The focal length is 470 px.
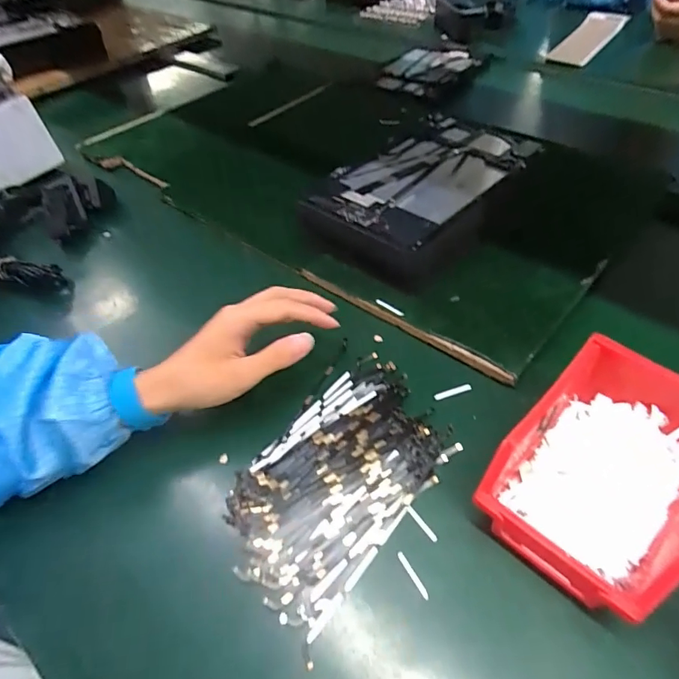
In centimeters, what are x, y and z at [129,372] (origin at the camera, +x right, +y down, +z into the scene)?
(-15.3, 2.5, 35.3)

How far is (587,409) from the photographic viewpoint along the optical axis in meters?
0.335

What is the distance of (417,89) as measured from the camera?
0.800 m

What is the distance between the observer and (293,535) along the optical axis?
315 mm

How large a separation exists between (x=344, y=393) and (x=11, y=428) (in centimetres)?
23.1

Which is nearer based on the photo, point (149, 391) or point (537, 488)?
point (537, 488)

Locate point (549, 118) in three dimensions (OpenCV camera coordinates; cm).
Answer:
(32.3, -33.6, 72.6)

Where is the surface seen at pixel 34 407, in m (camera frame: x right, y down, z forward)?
(-0.198, 0.045, 0.316)

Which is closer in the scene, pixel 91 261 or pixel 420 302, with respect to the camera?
pixel 420 302

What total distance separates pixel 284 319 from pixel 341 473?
0.398 ft

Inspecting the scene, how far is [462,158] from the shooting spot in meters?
0.522

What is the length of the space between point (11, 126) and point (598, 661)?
0.795 meters

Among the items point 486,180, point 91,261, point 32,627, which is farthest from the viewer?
point 91,261

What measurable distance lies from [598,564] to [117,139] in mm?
772

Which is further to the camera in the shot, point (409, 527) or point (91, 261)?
point (91, 261)

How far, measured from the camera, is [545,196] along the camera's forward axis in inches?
21.30

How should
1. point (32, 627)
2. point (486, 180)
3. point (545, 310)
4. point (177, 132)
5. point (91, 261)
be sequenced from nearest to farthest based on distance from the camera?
point (32, 627) < point (545, 310) < point (486, 180) < point (91, 261) < point (177, 132)

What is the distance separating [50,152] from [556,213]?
649mm

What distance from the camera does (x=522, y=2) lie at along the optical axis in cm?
114.0

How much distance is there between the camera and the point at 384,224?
434mm

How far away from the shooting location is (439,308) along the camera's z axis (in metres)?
0.433

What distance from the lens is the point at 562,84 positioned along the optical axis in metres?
0.772

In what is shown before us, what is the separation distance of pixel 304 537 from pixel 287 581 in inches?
1.14
